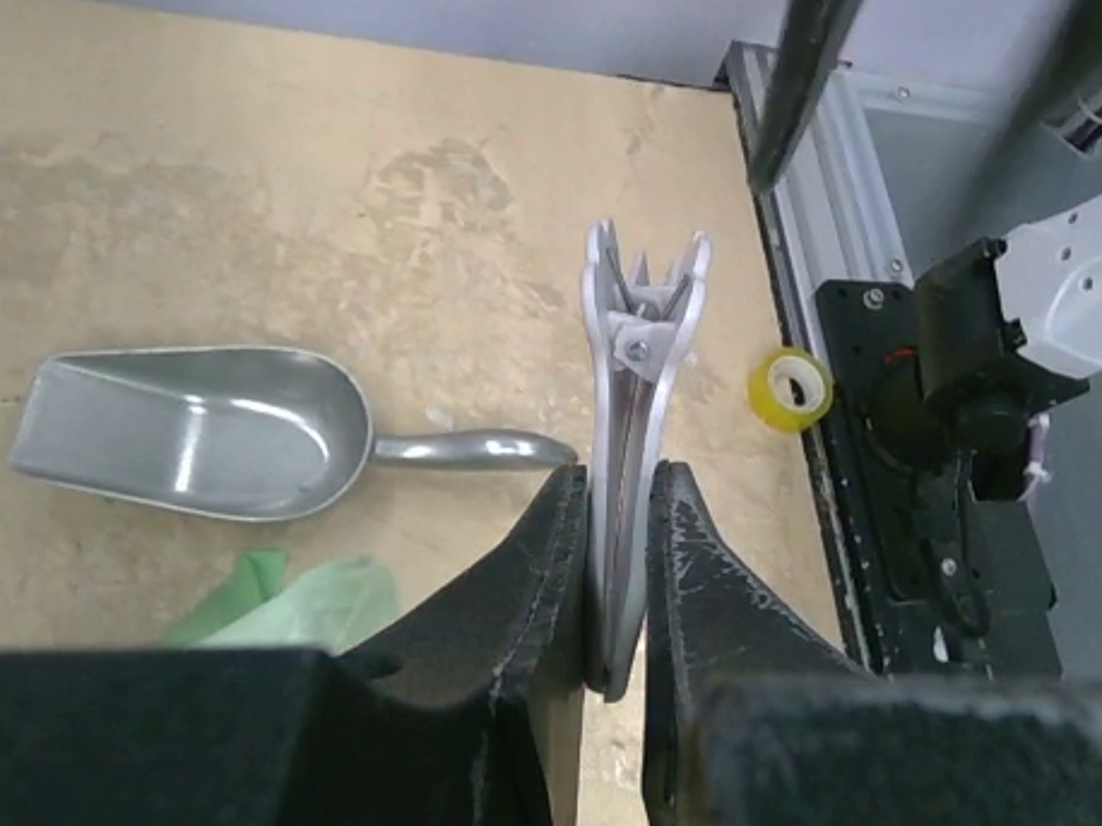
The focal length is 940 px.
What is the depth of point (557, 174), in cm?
57.4
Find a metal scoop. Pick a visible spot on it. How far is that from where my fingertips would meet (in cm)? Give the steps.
Where the fingertips would meet: pixel (624, 483), depth ~ 14.8 cm
Metal scoop: pixel (222, 432), depth ~ 42.6 cm
Ahead = object depth - fingertip depth = 42.6 - 14.8 = 27.8 cm
Right of the fingertips ~ -20.0 cm
Down from the fingertips ~ 2.4 cm
Total distance = sqrt(ahead**2 + right**2 + down**2) = sqrt(27.8**2 + (-20.0)**2 + 2.4**2) = 34.3 cm
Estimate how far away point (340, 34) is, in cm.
59.2
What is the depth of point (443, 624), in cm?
8.3
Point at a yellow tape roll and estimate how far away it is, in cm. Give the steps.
Position in the image: (790, 384)
Edges: (762, 420), (819, 362)
Span in the image = sqrt((819 - 762)**2 + (420 - 362)**2) = 81 px
Physical span ~ 4.9 cm
Distance from the camera = focal length * physical span / span in the image = 940 * 4.9 / 81 = 56.9 cm
